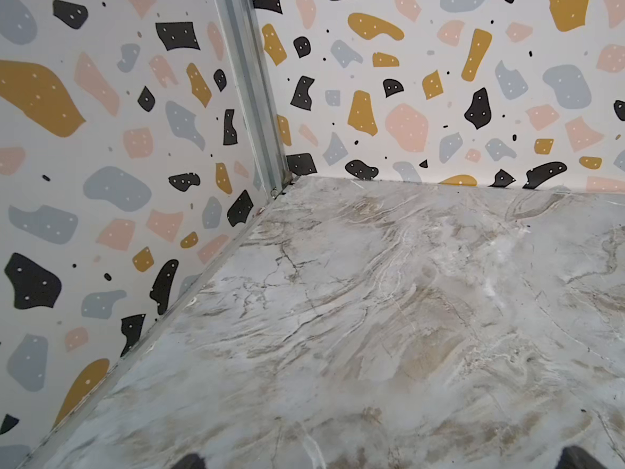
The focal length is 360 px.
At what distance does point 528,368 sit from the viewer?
216mm

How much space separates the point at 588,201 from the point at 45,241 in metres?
0.519

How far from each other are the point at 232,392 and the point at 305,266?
13.4 cm

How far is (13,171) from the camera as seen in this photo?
0.300 m

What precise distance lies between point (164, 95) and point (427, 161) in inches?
12.36

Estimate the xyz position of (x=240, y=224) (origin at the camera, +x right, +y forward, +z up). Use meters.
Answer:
(-0.094, 0.527, 0.010)

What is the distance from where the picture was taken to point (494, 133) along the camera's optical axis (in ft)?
1.413

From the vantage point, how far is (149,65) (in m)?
0.393

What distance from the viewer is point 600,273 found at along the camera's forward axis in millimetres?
271

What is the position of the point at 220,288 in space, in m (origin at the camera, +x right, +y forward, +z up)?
(-0.081, 0.352, -0.049)

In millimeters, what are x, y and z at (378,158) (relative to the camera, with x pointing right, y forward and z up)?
(98, 510, 99)

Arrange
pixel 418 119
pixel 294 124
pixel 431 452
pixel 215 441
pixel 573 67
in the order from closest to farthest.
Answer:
pixel 431 452 → pixel 215 441 → pixel 573 67 → pixel 418 119 → pixel 294 124

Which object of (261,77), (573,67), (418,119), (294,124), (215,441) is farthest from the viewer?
(294,124)

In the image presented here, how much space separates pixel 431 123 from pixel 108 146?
0.350 meters

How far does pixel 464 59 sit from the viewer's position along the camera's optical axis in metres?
0.408

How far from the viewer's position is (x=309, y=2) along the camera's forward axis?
45.1 centimetres

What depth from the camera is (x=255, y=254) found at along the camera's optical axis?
0.389m

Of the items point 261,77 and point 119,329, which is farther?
point 261,77

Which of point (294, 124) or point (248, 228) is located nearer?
point (248, 228)

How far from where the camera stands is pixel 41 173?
0.314 meters

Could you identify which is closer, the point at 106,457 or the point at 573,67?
the point at 106,457

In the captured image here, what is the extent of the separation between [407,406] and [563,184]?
0.376 meters

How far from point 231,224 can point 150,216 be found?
0.125m
